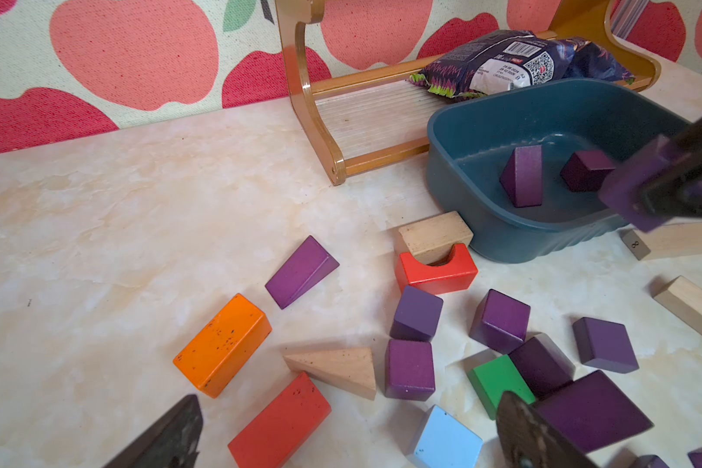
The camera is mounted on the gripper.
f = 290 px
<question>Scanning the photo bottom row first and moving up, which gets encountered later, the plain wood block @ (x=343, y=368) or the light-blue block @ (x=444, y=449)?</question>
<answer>the plain wood block</answer>
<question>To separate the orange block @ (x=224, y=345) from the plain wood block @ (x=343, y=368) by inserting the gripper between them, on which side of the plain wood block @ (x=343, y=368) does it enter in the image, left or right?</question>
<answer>left</answer>
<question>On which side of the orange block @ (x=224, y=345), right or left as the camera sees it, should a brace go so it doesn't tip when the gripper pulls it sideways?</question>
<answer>right</answer>
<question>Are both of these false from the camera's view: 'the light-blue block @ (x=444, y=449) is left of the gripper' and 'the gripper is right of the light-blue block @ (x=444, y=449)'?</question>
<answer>yes</answer>
